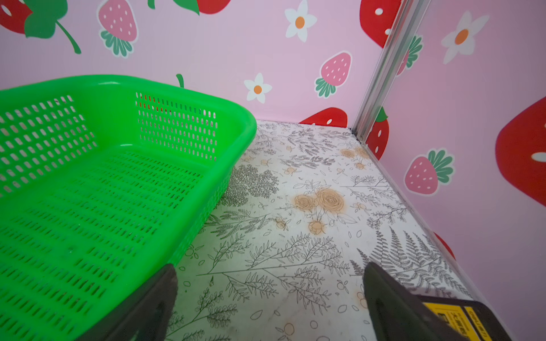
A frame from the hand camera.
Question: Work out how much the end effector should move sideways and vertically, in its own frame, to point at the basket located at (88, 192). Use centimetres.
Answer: left: 22.2 / down: 4.6

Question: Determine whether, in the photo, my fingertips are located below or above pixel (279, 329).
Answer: above

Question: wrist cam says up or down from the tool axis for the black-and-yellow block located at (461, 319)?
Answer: down

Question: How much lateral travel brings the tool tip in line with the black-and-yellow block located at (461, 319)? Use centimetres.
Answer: right: 16.2

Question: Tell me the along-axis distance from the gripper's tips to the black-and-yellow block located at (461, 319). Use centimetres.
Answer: 2.6

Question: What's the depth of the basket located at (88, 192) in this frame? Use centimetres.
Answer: 23.7

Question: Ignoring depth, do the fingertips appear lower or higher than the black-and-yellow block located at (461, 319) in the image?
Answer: higher

